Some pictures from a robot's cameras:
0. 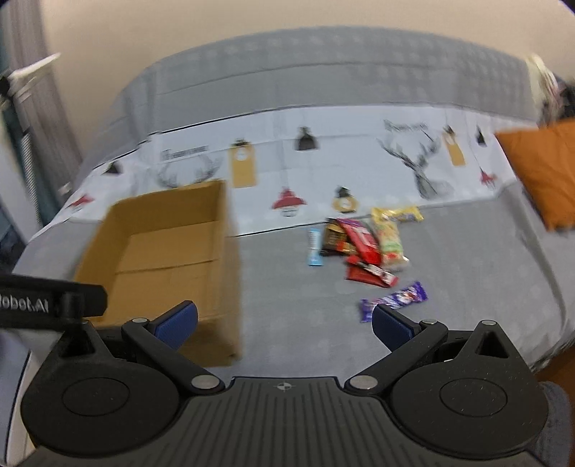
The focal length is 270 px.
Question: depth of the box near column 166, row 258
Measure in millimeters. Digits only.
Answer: 530

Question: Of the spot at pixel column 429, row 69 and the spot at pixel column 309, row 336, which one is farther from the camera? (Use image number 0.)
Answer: spot at pixel column 429, row 69

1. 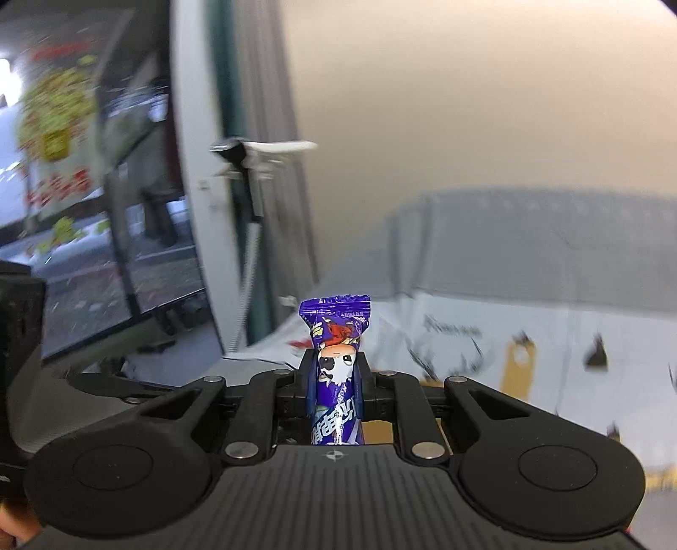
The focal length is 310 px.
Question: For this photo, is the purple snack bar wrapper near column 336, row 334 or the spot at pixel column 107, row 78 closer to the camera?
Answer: purple snack bar wrapper near column 336, row 334

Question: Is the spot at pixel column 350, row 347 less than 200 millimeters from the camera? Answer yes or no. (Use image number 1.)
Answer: Yes.

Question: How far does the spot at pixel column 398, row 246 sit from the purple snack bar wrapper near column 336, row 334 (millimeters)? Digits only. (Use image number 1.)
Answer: 669

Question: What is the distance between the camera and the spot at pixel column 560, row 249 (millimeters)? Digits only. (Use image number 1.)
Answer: 541

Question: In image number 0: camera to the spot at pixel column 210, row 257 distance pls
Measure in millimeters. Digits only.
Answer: 522

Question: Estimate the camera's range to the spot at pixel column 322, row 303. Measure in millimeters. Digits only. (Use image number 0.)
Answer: 453

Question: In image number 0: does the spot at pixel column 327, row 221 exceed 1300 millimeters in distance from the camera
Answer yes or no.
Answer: No.

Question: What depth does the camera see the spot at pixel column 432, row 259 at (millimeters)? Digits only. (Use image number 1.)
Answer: 708

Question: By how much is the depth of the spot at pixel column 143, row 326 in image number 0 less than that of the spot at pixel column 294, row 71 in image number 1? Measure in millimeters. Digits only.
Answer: 949

